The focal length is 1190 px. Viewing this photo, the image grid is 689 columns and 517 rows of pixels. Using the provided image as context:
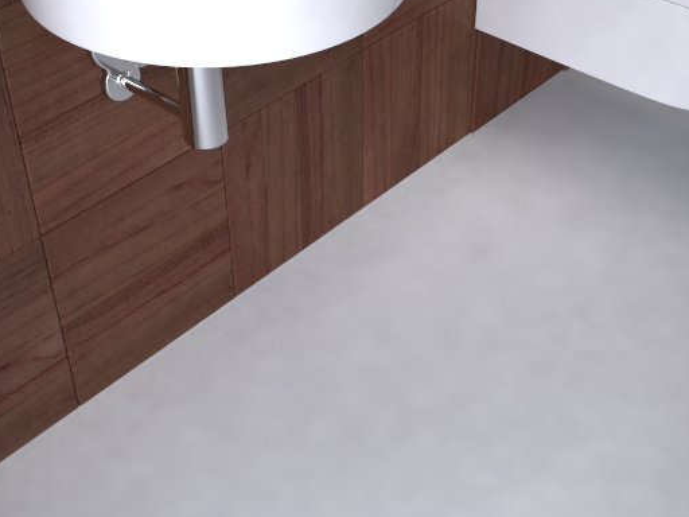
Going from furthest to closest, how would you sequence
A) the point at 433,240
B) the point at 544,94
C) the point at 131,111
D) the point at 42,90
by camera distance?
the point at 544,94 > the point at 433,240 > the point at 131,111 > the point at 42,90

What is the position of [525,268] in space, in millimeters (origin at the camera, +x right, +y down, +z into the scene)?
(305, 17, 1993)

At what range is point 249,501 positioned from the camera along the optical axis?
5.32 feet

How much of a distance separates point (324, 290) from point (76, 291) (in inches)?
17.8

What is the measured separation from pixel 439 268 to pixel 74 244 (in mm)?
645

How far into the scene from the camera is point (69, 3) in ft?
3.73

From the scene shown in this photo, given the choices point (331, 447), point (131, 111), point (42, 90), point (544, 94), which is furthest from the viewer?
point (544, 94)

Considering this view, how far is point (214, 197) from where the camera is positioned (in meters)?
1.79

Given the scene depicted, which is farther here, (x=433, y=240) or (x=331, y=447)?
(x=433, y=240)

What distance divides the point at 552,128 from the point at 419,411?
80cm

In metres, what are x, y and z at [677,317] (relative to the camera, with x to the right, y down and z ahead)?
(0.54, 0.09, 1.89)

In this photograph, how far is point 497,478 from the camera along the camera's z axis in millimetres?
1644

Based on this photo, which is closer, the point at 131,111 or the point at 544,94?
the point at 131,111

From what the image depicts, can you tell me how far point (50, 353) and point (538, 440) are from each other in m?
0.69

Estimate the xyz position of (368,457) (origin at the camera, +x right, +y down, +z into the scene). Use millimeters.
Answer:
(34, 280, 1678)

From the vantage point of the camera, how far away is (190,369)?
71.6 inches

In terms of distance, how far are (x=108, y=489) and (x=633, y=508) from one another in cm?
72

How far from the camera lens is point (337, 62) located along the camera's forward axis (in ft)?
6.17

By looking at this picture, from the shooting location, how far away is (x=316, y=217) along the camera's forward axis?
2.02m

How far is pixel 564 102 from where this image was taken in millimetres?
2386

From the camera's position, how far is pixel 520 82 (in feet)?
7.75

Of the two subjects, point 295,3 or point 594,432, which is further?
point 594,432

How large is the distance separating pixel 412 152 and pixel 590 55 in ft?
1.21
